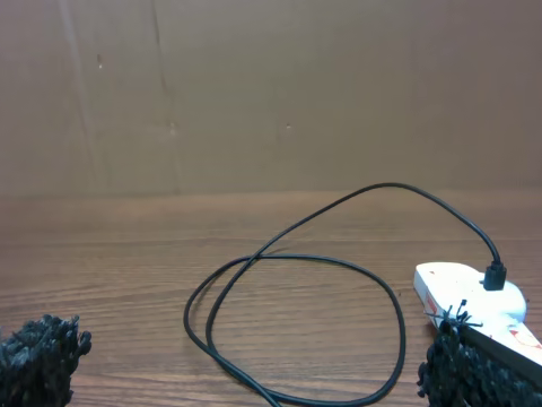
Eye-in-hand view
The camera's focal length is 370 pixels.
Input: What lateral correction lines the TCP up with the black plug at <495, 276>, in mm?
Output: Right by 186 mm.
Input: How far ahead of the fingertips, along the gripper's axis, is the black plug at <495, 276>, in mm?
Output: Approximately 166 mm.
